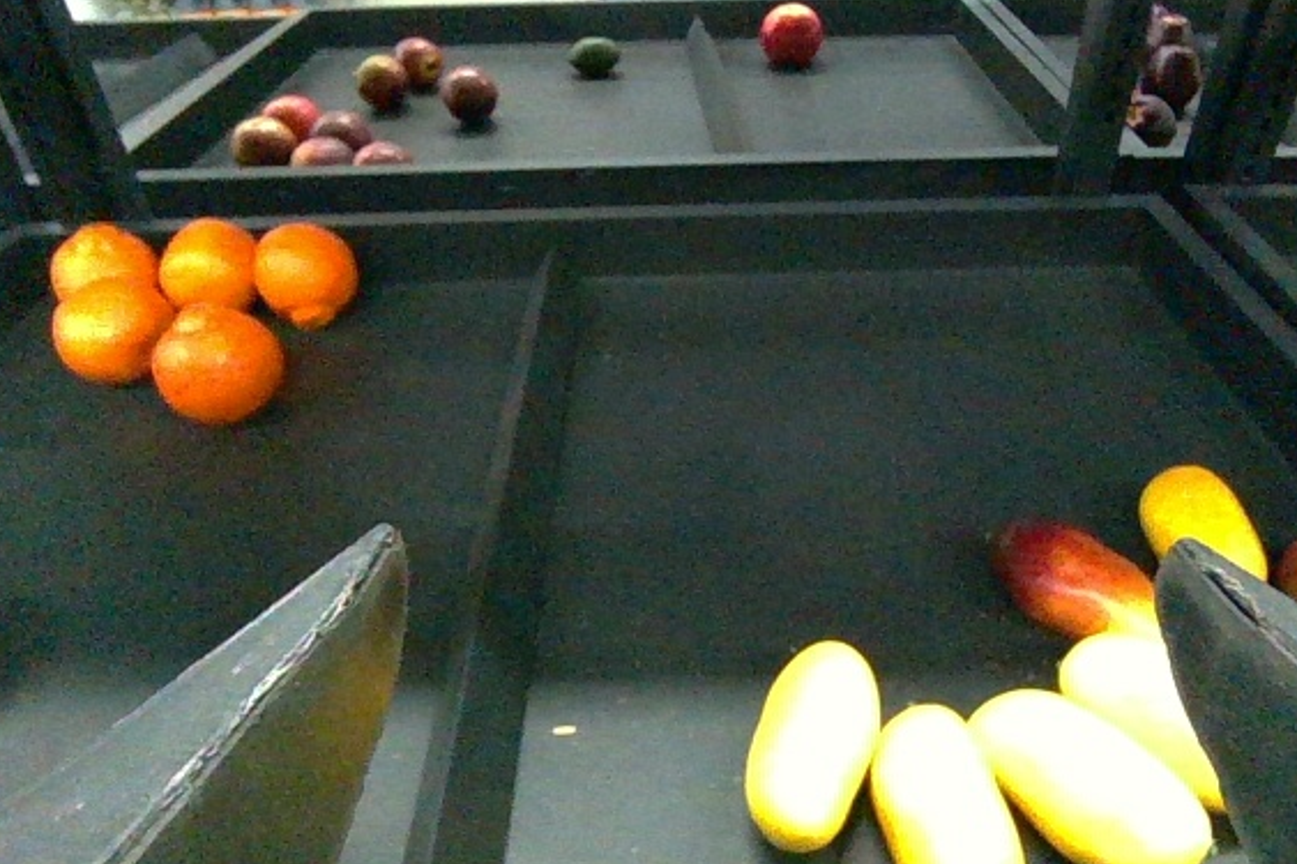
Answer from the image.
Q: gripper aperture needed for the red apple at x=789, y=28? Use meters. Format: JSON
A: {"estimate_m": 0.11}
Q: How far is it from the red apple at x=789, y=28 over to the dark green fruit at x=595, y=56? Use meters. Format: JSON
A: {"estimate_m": 0.32}
